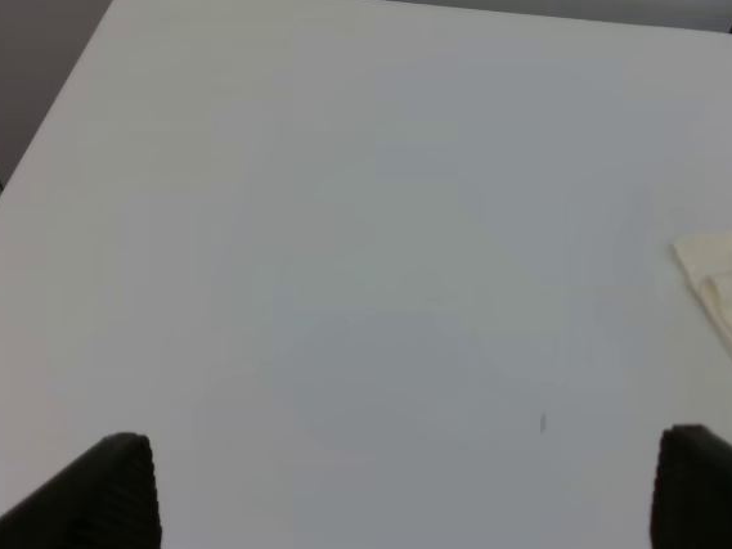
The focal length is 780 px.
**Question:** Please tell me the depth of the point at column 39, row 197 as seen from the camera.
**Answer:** Approx. 18.0 in

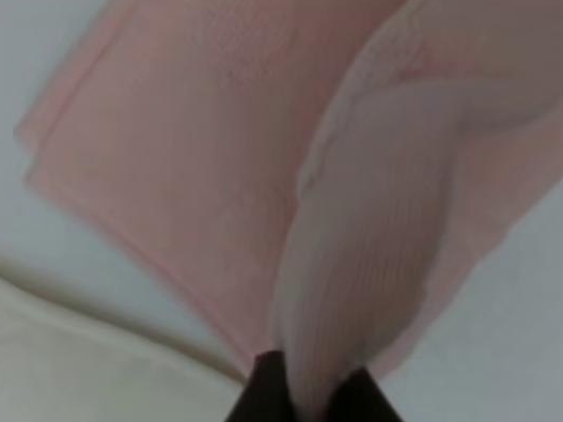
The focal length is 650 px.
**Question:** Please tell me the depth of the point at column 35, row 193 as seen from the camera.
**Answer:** Approx. 8.1 in

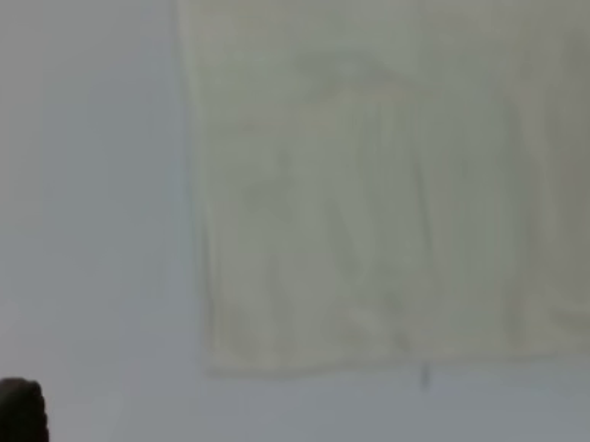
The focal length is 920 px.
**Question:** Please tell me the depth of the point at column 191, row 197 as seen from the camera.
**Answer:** Approx. 15.5 in

